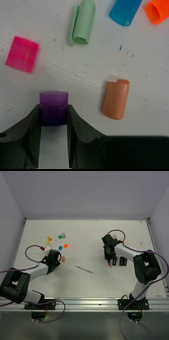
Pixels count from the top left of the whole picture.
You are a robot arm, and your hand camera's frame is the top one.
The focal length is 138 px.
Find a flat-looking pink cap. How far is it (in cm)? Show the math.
Position in the image: (22, 53)
Opposite edges: (18, 69), (27, 39)
Size in pixels = √((27 - 18)² + (69 - 39)²) = 31 px
Physical size ≈ 3.0 cm
Depth = focal length · physical size / size in pixels = 138 · 3.0 / 31 = 13.4 cm
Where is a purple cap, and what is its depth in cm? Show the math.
Position in the image: (53, 108)
Opposite edges: (40, 108), (67, 108)
Size in pixels = 67 - 40 = 27 px
Physical size ≈ 2.6 cm
Depth = focal length · physical size / size in pixels = 138 · 2.6 / 27 = 13.3 cm
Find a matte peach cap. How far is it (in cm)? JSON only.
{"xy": [115, 99], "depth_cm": 14.4}
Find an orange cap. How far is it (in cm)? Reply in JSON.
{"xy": [160, 10], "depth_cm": 14.8}
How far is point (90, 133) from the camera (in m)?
0.079
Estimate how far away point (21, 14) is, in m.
0.142
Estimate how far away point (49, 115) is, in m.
0.126
